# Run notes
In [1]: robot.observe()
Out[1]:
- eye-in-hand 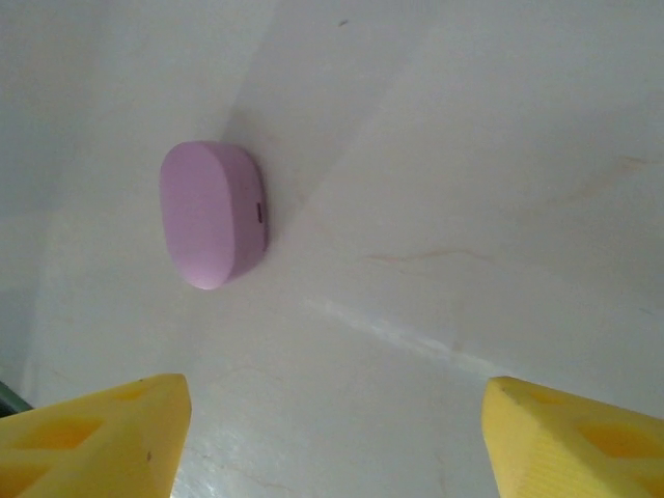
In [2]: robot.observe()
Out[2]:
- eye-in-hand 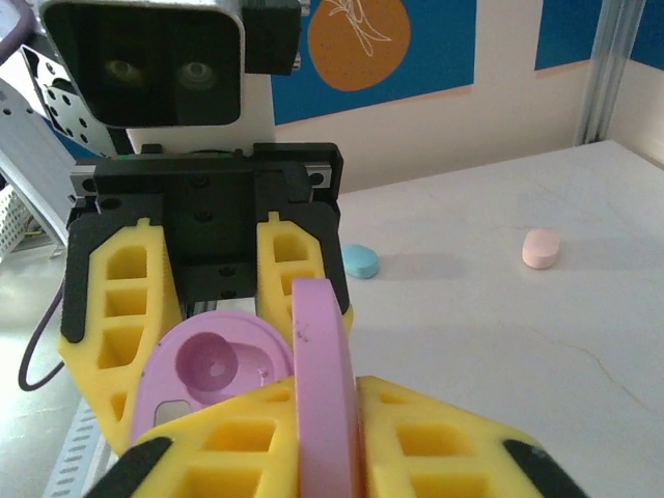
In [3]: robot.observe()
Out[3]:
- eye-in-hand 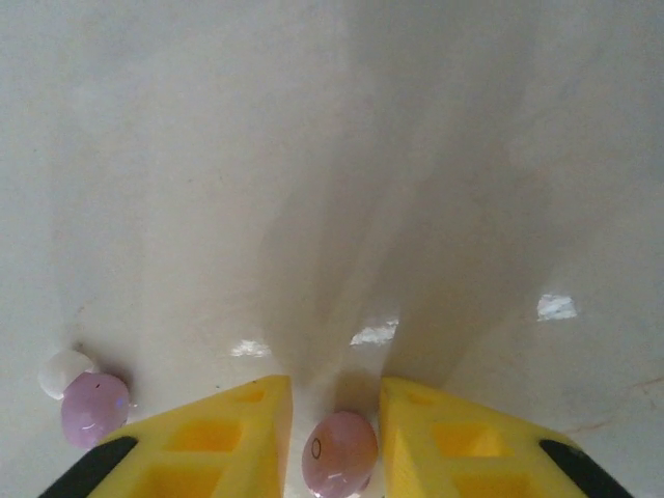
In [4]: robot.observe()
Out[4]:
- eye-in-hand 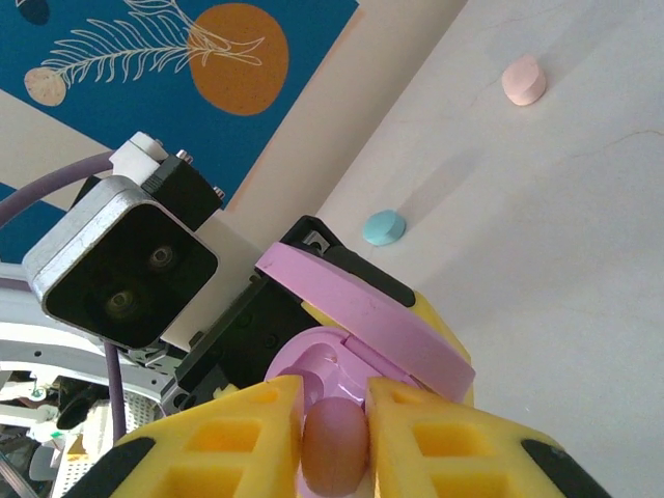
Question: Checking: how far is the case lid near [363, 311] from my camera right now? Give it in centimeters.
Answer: Approx. 8.3 cm

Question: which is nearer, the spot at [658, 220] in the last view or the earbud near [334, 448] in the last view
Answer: The earbud near [334, 448] in the last view

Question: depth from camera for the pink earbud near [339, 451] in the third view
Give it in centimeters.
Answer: Approx. 8.6 cm

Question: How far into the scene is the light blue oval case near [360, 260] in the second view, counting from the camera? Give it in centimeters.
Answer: Approx. 54.4 cm

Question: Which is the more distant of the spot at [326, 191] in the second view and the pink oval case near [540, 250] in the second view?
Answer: The pink oval case near [540, 250] in the second view

